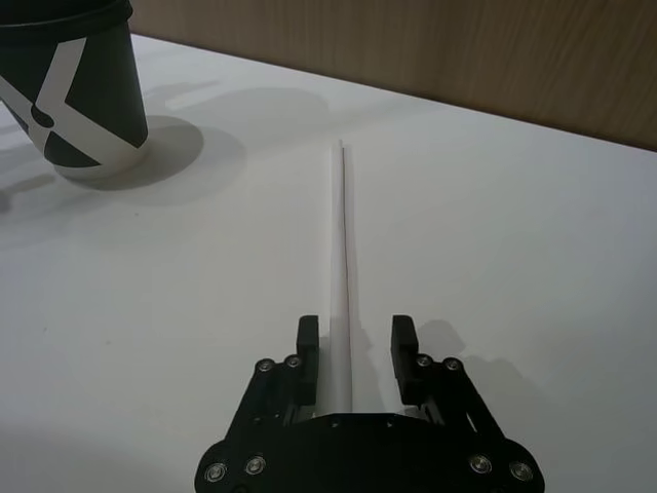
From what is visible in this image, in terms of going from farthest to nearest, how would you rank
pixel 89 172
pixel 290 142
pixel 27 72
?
pixel 290 142
pixel 89 172
pixel 27 72

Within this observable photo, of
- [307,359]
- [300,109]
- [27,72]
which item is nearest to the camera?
[307,359]

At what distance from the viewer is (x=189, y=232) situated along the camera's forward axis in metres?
0.229

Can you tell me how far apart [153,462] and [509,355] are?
15.5cm

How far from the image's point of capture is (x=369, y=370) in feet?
0.590

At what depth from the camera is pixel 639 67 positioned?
0.274 metres

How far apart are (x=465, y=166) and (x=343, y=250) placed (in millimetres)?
122

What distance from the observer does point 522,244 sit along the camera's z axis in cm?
23.6

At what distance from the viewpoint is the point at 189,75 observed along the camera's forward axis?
0.374 metres

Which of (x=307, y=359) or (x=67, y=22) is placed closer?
(x=307, y=359)

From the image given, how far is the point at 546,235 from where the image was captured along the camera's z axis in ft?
0.793

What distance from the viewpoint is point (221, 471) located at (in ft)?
0.327

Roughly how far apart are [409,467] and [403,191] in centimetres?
19.0

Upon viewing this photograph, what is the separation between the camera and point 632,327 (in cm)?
19.8

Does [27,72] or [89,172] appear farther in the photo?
[89,172]

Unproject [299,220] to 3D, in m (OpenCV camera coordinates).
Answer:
(-0.018, -0.016, 0.240)

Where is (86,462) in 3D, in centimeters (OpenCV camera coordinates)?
(-9.0, 8.0, 14.8)

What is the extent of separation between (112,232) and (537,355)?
0.755 ft

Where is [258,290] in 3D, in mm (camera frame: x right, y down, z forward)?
(-37, 22, 205)

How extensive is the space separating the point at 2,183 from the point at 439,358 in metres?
0.280

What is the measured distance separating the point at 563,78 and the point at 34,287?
0.366 meters

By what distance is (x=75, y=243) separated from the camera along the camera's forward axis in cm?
22.0

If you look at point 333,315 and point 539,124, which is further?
point 539,124
